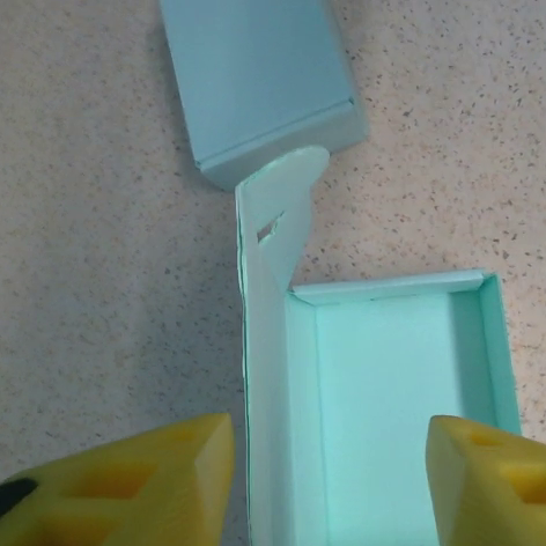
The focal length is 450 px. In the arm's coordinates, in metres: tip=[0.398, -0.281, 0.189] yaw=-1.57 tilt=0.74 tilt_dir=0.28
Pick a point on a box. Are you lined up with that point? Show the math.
Box: pixel (399, 401)
Going straight down, the gripper lands at: (406, 403)
Gap right in the image ≈ -0.004 m
Gap up in the image ≈ 0.001 m
Image right, in the arm's axes = (cos(yaw), sin(yaw)) = (cos(-1.57), sin(-1.57)) = (0.001, -1.000)
Image up, in the arm's axes = (-sin(yaw), cos(yaw)) = (1.000, 0.001)
Move = gap right × image right + gap up × image up = -0.004 × (0.001, -1.000) + 0.001 × (1.000, 0.001) = (0.001, 0.004) m
Goal = tip + move = (0.398, -0.281) + (0.001, 0.004) = (0.399, -0.277) m
Length of the move = √(0.001² + 0.004²) = 0.004 m
Lined up (within 0.02 m)? 0.004 < 0.02, so yes
